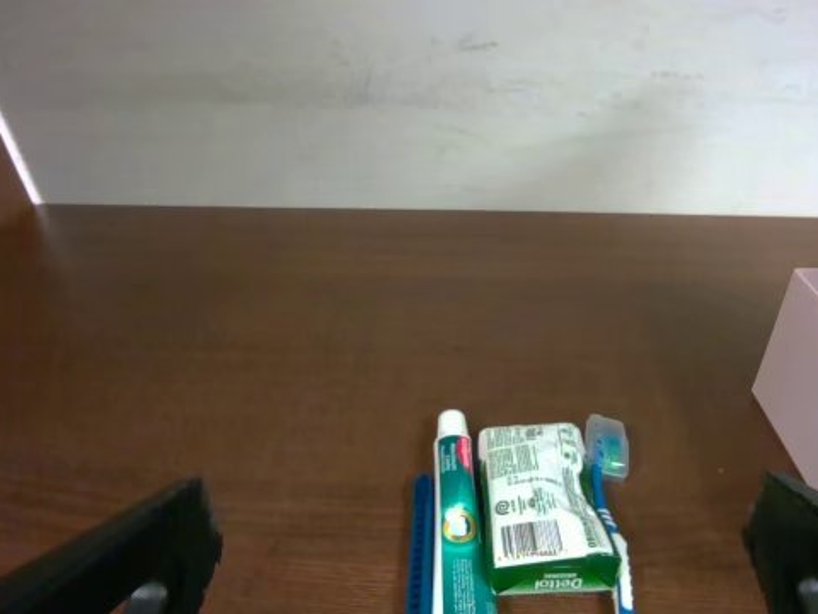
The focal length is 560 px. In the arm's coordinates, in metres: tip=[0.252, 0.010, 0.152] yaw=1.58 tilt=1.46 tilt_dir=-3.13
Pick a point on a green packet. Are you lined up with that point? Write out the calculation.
Green packet: at (551, 555)
Going straight down, the gripper lands: below the picture
Gap right in the picture ≈ 0.029 m
Gap up in the picture ≈ 0.080 m
Picture right, in the arm's axes = (cos(yaw), sin(yaw)) = (cos(1.58), sin(1.58)) = (-0.009, 1.000)
Picture up, in the arm's axes = (-sin(yaw), cos(yaw)) = (-1.000, -0.009)
Move = gap right · picture right + gap up · picture up = 0.029 · (-0.009, 1.000) + 0.080 · (-1.000, -0.009) = (-0.080, 0.028) m
Goal = tip + move = (0.252, 0.010) + (-0.080, 0.028) = (0.172, 0.038) m
Distance to move = √((-0.080)² + 0.028²) = 0.085 m
Lined up (within 0.02 m)? 0.085 ≥ 0.02, so no
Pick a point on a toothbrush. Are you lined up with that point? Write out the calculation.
Toothbrush: at (605, 432)
Going straight down, the gripper lands: below the picture
Gap right in the picture ≈ 0.070 m
Gap up in the picture ≈ 0.170 m
Picture right, in the arm's axes = (cos(yaw), sin(yaw)) = (cos(1.58), sin(1.58)) = (-0.009, 1.000)
Picture up, in the arm's axes = (-sin(yaw), cos(yaw)) = (-1.000, -0.009)
Move = gap right · picture right + gap up · picture up = 0.070 · (-0.009, 1.000) + 0.170 · (-1.000, -0.009) = (-0.171, 0.068) m
Goal = tip + move = (0.252, 0.010) + (-0.171, 0.068) = (0.081, 0.078) m
Distance to move = √((-0.171)² + 0.068²) = 0.184 m
Lined up (within 0.02 m)? 0.184 ≥ 0.02, so no
